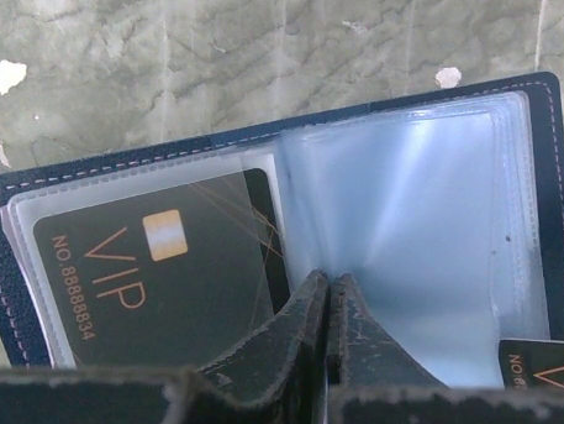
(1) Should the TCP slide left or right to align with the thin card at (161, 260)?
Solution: left
